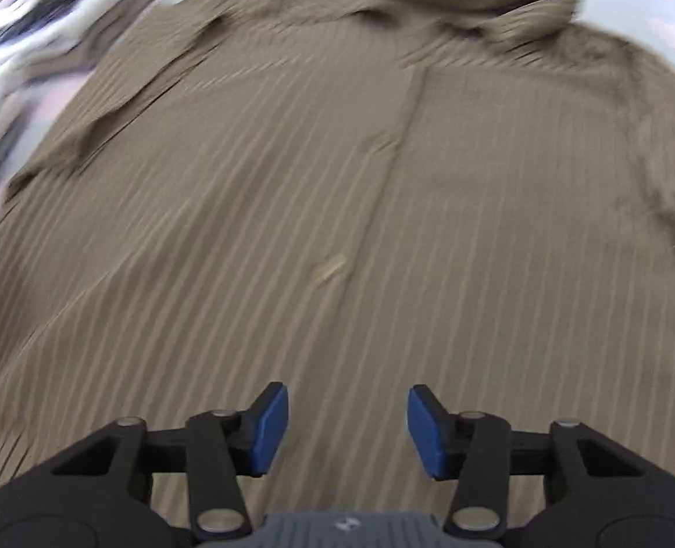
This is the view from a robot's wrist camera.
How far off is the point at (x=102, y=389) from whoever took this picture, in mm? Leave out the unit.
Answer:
224
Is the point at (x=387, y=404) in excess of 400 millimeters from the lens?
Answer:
No
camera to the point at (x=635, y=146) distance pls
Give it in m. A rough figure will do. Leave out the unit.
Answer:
0.26
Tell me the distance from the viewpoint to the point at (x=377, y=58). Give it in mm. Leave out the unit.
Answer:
329
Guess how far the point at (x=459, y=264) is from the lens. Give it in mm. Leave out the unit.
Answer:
237
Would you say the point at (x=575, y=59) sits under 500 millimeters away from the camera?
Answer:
Yes
